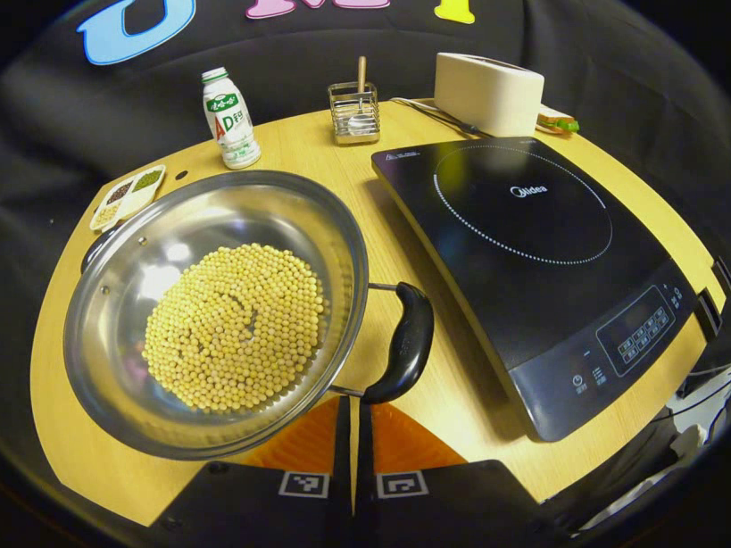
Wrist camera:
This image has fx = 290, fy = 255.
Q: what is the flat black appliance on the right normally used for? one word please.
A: cooking
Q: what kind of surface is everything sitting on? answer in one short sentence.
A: everything is on a light wood-coloured table.
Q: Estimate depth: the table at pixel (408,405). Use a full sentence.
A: The camera is separated from the table at pixel (408,405) by 183 mm.
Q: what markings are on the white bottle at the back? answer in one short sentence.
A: it has a green logo and red and green lettering on it.
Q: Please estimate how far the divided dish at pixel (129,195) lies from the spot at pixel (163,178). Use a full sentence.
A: The spot at pixel (163,178) lies at a distance from the divided dish at pixel (129,195) of about 86 mm.
